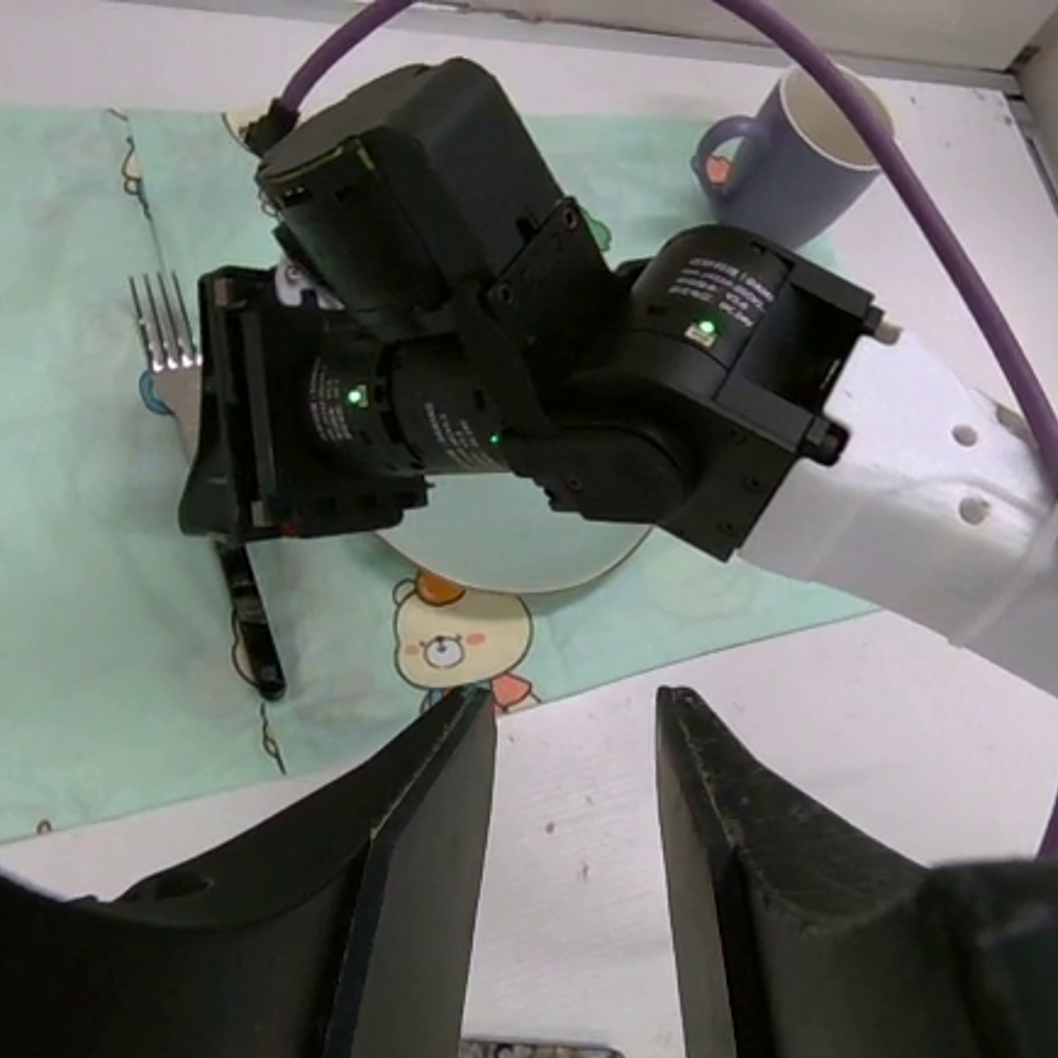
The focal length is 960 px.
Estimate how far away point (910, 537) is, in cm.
25.3
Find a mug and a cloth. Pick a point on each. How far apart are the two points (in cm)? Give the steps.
Mug: pixel (803, 164), depth ≈ 55.4 cm
Cloth: pixel (81, 695), depth ≈ 40.4 cm
Difference in the image plane ≈ 44.9 cm
Depth difference = 55.4 − 40.4 = 15.0 cm
Distance = √(difference in the image plane² + depth difference²) = √(44.9² + 15.0²) = 47.3 cm
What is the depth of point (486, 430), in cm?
29.2
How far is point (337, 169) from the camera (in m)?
0.238
